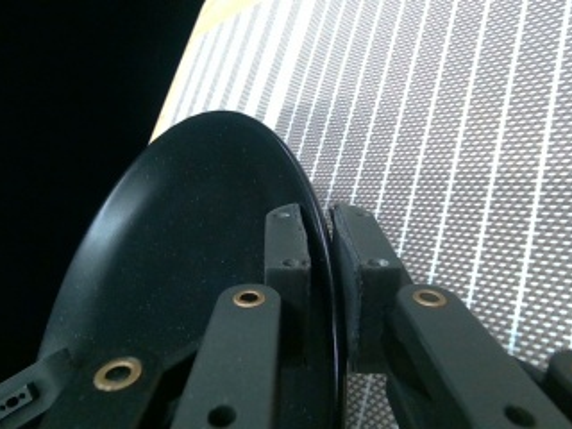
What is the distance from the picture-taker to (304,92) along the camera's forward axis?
198 mm

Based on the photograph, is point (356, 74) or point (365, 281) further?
point (356, 74)

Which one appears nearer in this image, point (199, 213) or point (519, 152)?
point (519, 152)

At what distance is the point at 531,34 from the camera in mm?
124

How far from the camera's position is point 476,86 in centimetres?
13.2

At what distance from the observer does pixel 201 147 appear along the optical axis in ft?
0.68

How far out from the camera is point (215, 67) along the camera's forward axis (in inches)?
11.12

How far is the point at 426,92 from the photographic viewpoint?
14.5cm

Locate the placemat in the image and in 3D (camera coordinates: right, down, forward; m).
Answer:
[488,134], at (0.065, -0.025, 0.123)

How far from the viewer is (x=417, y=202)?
0.13m

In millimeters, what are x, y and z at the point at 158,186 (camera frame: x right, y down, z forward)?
(-76, -16, 230)

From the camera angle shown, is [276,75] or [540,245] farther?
[276,75]

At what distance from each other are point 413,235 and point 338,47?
109 mm

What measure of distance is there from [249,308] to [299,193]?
62 mm

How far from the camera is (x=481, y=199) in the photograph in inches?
4.65

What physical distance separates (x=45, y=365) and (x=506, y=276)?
207mm

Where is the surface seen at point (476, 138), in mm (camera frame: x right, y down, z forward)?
(62, -25, 126)

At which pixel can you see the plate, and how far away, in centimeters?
(192, 233), 20.5 centimeters
